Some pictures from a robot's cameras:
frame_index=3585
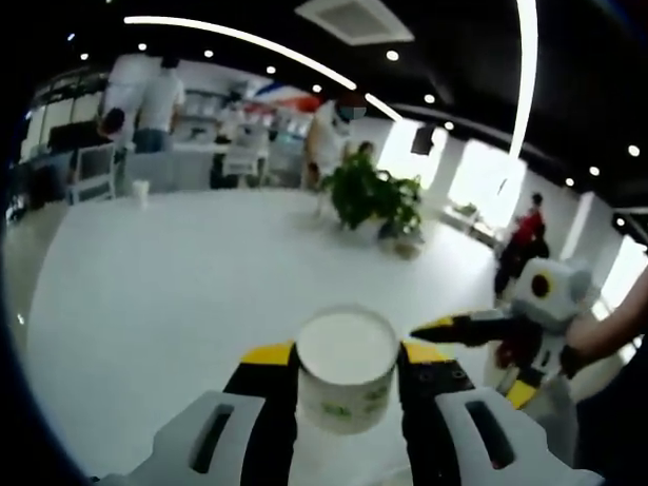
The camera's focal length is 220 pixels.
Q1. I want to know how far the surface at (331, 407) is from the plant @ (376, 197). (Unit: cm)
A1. 66.7

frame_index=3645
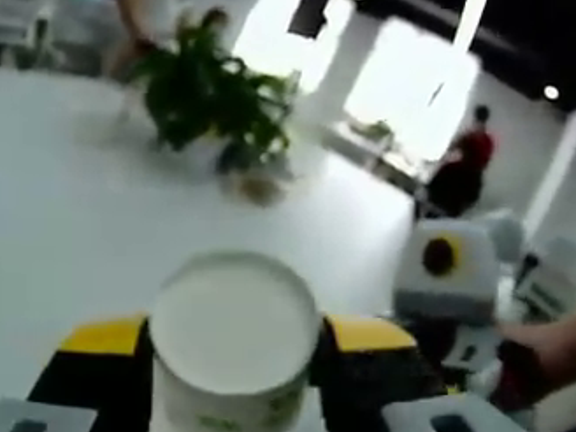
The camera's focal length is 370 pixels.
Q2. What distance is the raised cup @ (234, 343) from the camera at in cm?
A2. 10.6

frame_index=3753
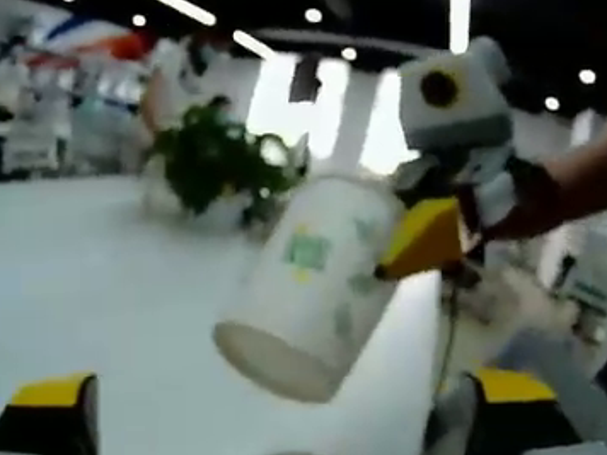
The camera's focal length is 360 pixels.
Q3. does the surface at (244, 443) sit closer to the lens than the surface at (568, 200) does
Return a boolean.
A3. False

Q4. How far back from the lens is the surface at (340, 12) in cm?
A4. 398.4

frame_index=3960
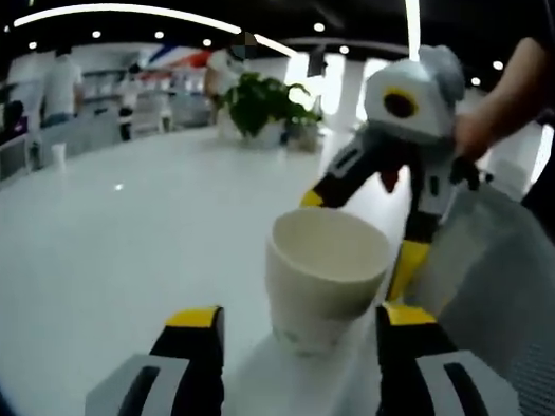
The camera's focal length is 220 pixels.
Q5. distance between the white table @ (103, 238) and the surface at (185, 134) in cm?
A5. 96.4

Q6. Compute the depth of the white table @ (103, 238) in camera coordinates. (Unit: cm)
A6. 26.3

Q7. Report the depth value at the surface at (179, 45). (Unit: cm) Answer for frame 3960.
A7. 386.7

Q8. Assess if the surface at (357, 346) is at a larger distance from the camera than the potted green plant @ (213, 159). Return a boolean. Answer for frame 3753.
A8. False

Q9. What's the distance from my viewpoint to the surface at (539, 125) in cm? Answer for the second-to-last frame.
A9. 436.4

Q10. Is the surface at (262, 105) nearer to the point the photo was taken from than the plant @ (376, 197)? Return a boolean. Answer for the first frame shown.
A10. False

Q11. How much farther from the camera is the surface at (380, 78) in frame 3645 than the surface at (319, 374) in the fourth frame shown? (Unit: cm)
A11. 467.3

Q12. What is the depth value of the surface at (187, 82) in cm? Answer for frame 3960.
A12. 412.0

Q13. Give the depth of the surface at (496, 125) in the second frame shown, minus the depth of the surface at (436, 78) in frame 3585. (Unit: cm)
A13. 186.5

